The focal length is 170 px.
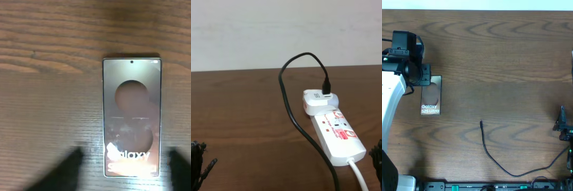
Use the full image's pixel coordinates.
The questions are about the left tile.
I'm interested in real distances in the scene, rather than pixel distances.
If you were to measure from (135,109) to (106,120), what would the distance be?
4.1 centimetres

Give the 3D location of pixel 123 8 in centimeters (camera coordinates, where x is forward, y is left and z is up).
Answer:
(22.0, -3.7, 11.3)

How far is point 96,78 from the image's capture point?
0.234 m

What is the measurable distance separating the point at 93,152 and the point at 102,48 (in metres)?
0.143

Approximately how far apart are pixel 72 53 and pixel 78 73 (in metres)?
0.028

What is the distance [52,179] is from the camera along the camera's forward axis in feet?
0.214

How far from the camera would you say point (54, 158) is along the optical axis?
0.255 m

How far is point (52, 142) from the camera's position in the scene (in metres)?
0.253

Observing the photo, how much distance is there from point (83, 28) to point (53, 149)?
0.556ft

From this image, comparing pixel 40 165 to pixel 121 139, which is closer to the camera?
pixel 121 139

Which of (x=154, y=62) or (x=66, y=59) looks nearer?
(x=154, y=62)

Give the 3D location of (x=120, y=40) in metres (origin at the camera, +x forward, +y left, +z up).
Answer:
(0.224, -0.033, 0.072)

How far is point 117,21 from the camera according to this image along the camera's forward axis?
0.223m

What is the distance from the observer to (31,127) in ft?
0.840

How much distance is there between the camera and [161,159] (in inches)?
9.07

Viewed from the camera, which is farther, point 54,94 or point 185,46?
point 54,94

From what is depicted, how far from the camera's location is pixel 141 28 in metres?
0.218
